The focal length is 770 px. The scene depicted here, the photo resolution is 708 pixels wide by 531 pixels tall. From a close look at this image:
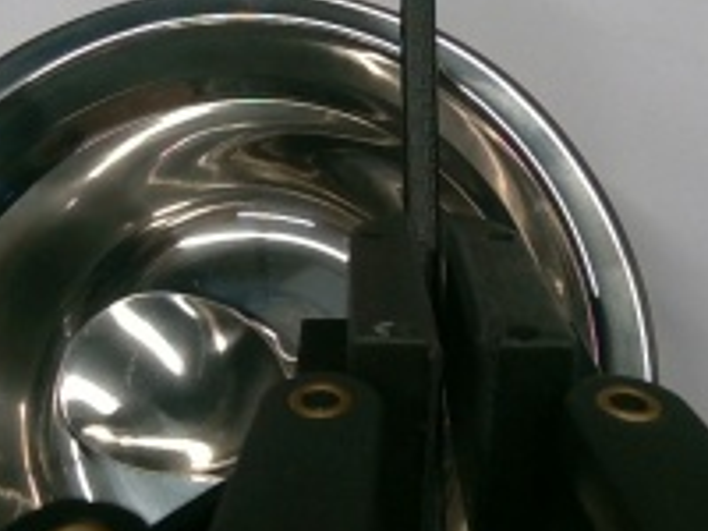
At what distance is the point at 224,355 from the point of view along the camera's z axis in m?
0.156

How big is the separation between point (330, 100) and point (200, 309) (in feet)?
0.168

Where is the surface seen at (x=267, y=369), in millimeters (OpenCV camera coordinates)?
(-17, 20, 154)

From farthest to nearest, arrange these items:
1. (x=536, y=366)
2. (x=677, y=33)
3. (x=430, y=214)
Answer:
(x=677, y=33)
(x=430, y=214)
(x=536, y=366)

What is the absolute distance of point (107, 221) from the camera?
15.6 cm

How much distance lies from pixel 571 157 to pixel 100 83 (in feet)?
0.284

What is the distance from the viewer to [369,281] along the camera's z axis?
0.086 m

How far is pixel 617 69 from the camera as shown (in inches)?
7.24

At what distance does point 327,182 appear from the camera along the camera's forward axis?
0.155m

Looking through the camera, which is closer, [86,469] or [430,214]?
[430,214]

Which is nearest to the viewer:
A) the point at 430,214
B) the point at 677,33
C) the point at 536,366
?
the point at 536,366

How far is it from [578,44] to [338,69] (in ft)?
0.254

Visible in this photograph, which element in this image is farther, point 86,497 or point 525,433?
point 86,497

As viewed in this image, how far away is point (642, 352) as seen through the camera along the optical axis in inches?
4.44

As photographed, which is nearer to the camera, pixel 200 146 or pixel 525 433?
pixel 525 433

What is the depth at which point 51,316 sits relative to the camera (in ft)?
0.513

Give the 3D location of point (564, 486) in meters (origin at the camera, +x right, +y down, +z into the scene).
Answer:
(0.019, 0.020, 0.070)

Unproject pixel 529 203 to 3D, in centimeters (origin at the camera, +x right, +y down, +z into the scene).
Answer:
(2.9, -1.0, 12.6)

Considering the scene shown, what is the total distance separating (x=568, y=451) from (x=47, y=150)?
0.115 m

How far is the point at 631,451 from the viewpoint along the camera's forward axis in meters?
0.064

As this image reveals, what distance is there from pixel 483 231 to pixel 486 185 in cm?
2.6

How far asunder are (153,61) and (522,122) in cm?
6.9

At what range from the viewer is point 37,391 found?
6.10 inches
